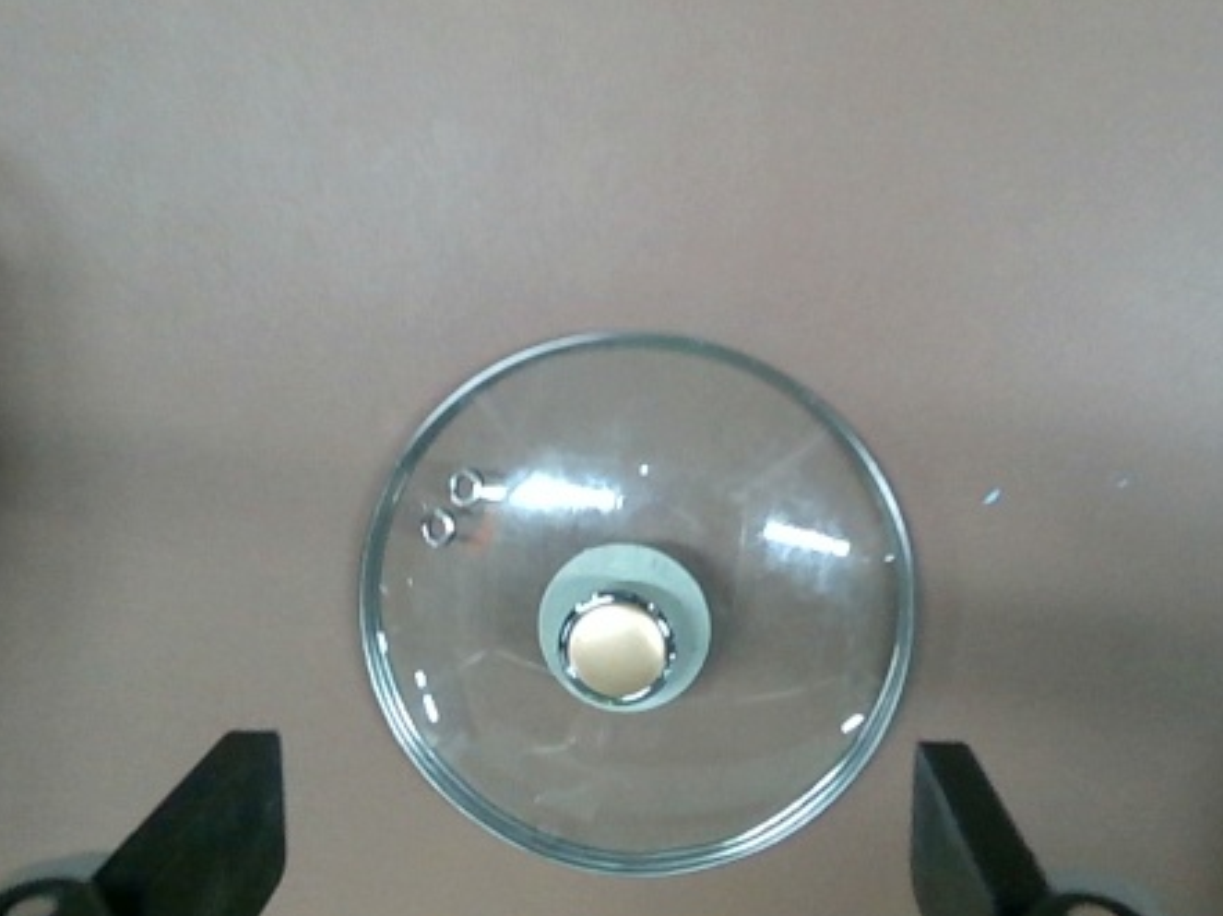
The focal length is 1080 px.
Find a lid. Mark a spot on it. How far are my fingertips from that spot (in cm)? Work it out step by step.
Where the fingertips would meet: pixel (599, 799), depth: about 16.4 cm
Lid: pixel (637, 563), depth: about 43.7 cm
Forward = object depth - fingertip depth = 43.7 - 16.4 = 27.3 cm
Right of the fingertips: about -0.2 cm
Down from the fingertips: about 0.7 cm
Total distance = sqrt(forward^2 + right^2 + down^2) = sqrt(27.3^2 + (-0.2)^2 + 0.7^2) = 27.3 cm
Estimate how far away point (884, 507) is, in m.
0.462
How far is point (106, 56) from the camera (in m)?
0.461
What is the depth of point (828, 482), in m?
0.463
